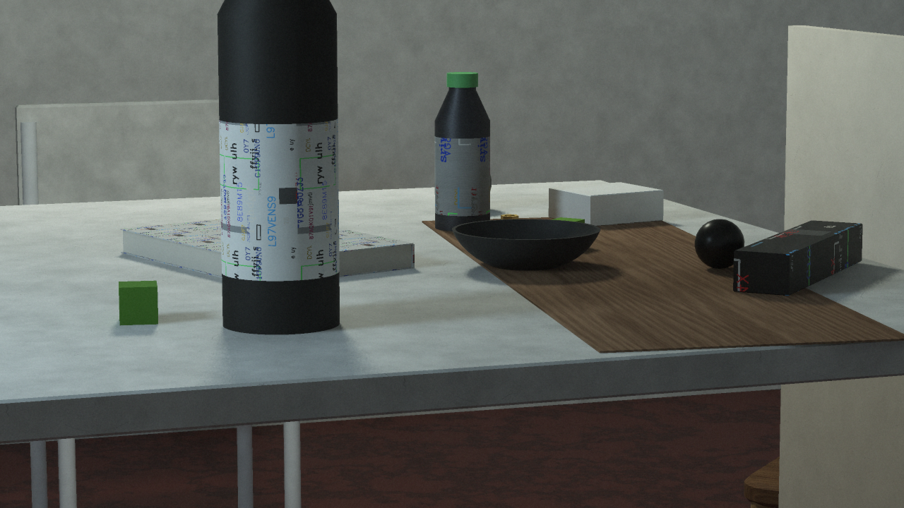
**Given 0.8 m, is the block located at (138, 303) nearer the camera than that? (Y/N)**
N

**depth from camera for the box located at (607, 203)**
2.22 m

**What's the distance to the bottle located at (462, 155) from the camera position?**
2.17 m

